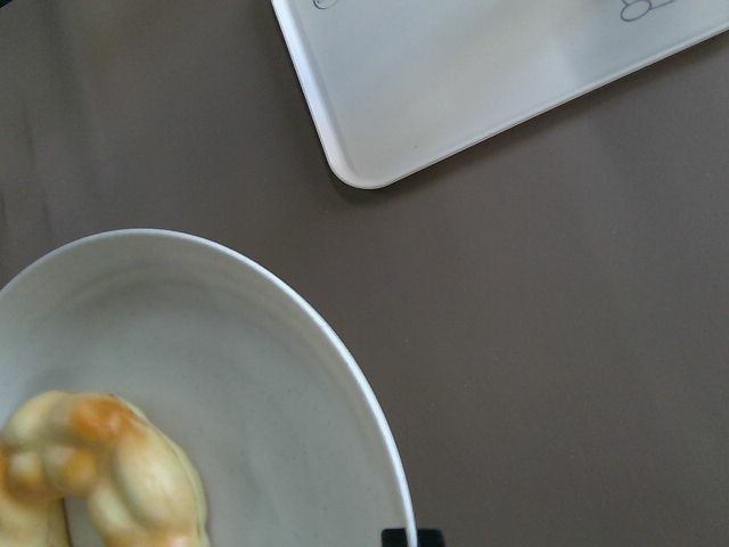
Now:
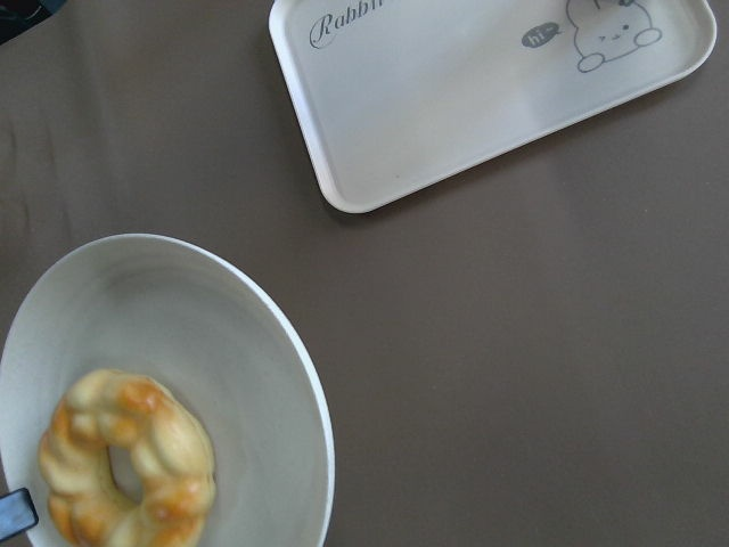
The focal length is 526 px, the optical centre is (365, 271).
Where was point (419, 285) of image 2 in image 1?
[444, 268]
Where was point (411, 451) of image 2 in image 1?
[439, 459]
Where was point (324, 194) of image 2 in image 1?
[332, 169]
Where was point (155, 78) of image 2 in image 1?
[142, 50]
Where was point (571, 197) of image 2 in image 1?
[618, 162]
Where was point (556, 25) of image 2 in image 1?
out of view
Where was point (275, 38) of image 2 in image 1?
[274, 0]
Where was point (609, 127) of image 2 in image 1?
[660, 81]
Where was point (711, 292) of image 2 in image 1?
out of view
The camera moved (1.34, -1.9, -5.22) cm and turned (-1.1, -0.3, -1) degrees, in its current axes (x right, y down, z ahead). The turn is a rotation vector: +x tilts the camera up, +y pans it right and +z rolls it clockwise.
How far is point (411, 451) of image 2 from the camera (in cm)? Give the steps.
In image 1: (439, 459)
Lens distortion: small
With the camera's turn undone = (439, 459) rotated by (1.1, 0.3, 1) degrees = (438, 449)
Disparity in x = 438 - 411 = 27 px
Pixels from centre = 438 - 365 = 73 px
Depth = (focal length × move right - pixels from centre × move ahead) / disparity = (526 × 1.34 - 73 × (-5.22)) / 27 = (704.84 - (-381.06)) / 27 = 1085.9 / 27 = 40.2 cm
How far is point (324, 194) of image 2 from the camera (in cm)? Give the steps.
In image 1: (332, 169)
Lens distortion: small
With the camera's turn undone = (332, 169) rotated by (1.1, 0.3, 1) degrees = (337, 158)
Disparity in y = 158 - 194 = -36 px
Pixels from centre = 158 - 271 = -113 px
Depth = (focal length × move down - pixels from centre × move ahead) / disparity = (526 × (-1.9) - (-113) × (-5.22)) / (-36) = (-999.4 - 589.86) / (-36) = -1589.26 / (-36) = 44.1 cm
